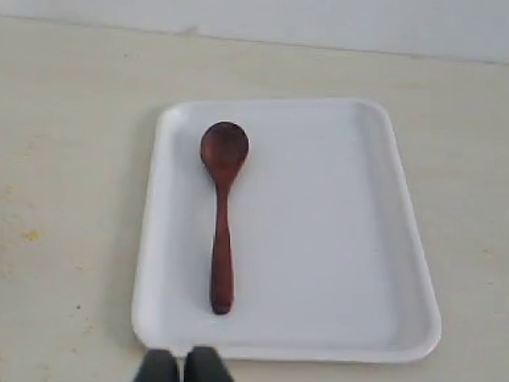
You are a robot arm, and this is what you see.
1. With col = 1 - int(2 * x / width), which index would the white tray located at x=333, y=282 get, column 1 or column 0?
column 0
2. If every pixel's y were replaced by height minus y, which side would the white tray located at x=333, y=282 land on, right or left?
right
